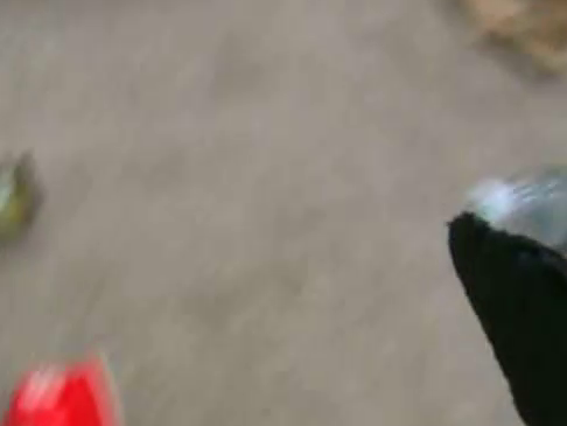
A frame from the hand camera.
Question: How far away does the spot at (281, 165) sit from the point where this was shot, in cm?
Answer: 49.6

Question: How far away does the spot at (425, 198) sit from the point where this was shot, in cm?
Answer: 56.6

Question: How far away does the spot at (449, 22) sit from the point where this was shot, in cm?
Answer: 82.9

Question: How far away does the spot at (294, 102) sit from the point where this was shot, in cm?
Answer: 55.7

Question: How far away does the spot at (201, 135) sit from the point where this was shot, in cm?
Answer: 46.7

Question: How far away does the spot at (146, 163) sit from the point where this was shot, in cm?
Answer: 42.2

